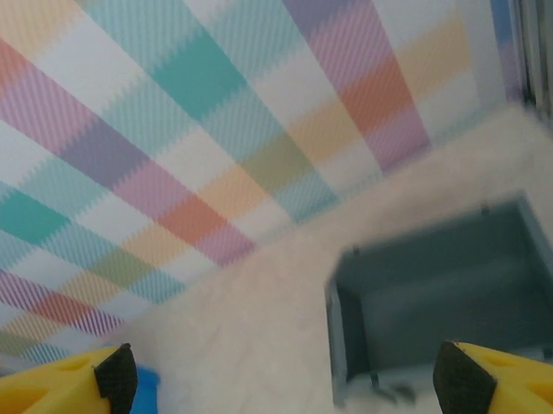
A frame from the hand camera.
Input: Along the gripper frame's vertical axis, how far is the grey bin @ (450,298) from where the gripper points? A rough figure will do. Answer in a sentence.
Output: Shift 0.20 metres down.
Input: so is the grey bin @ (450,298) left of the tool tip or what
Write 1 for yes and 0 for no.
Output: 0
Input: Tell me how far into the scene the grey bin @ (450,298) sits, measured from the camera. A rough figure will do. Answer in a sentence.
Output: It's 0.44 metres away.
